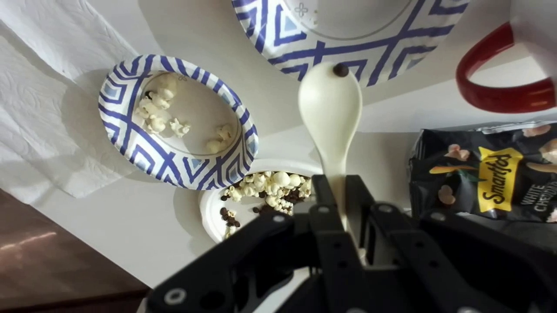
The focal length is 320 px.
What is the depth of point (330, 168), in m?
0.166
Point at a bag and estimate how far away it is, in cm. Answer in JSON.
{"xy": [484, 168], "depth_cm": 27.4}
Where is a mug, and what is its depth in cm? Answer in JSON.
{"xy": [528, 29], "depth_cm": 19.1}
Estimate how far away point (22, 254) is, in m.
2.424
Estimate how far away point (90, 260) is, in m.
2.339
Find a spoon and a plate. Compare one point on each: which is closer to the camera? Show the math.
Spoon: pixel (329, 92), depth ≈ 17.3 cm
Plate: pixel (172, 158), depth ≈ 35.3 cm
Depths: 17.3 < 35.3
Closer: spoon
